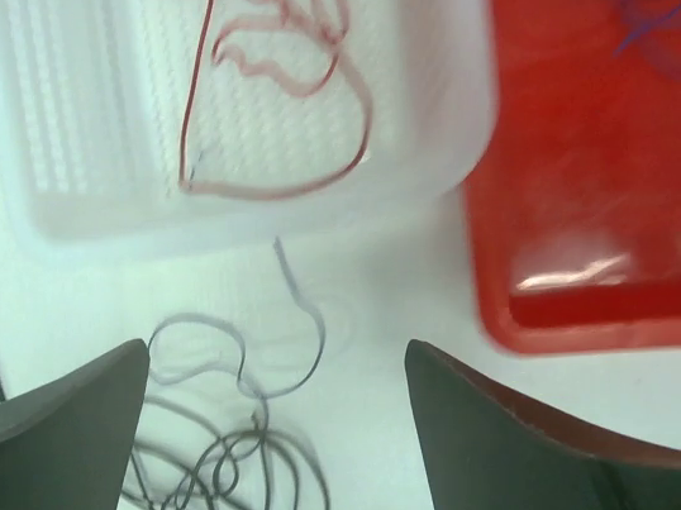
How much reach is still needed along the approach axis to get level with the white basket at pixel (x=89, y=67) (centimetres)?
25.1 cm
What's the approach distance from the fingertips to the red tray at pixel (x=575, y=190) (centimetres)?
13.9 cm
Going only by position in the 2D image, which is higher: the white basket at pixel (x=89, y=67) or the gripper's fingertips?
the white basket at pixel (x=89, y=67)
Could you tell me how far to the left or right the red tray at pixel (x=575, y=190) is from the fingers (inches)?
6.6 in right
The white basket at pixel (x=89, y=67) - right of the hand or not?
no
